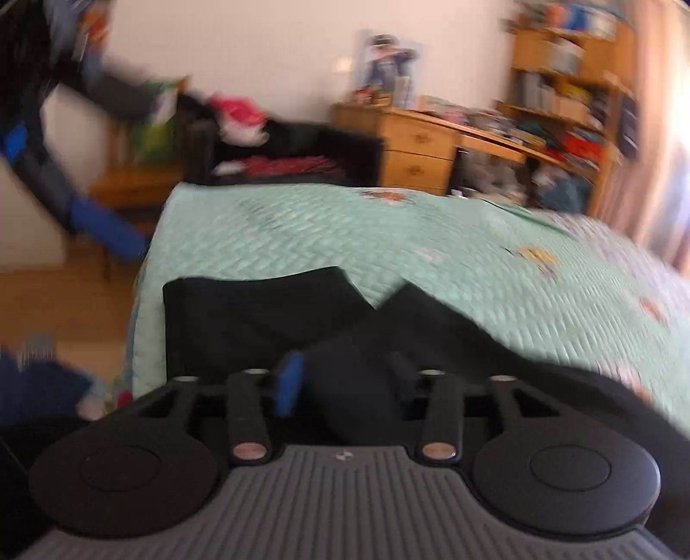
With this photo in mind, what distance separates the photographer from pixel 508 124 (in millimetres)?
1838

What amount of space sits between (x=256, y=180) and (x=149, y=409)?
1.136 meters

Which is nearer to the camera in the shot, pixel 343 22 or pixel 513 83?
pixel 343 22

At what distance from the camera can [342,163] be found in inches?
49.80

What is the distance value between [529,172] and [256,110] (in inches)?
70.61

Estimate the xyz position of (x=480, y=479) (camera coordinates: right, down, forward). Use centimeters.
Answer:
(2.5, 3.8, 5.0)

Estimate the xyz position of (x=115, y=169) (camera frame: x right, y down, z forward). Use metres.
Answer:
(-1.188, -0.587, 1.252)

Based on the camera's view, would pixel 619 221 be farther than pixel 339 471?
Yes

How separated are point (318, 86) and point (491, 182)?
126.1 centimetres

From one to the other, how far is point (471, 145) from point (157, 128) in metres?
1.504

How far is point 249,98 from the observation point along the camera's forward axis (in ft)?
4.565

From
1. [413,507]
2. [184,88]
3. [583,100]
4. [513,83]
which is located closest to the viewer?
[413,507]

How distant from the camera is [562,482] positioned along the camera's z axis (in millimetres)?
45

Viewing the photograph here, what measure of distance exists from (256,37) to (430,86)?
1.116 meters

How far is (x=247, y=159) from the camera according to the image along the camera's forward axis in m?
1.207

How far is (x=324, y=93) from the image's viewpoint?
5.037ft

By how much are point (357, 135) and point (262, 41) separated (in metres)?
0.795

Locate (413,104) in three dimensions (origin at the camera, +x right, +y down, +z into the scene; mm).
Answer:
(391, -1080, 1691)

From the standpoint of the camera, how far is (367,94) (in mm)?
1529

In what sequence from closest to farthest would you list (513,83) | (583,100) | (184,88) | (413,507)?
(413,507), (184,88), (583,100), (513,83)

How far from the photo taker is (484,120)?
1.840 meters

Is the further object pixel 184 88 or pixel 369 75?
pixel 369 75

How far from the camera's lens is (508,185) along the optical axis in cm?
192.0
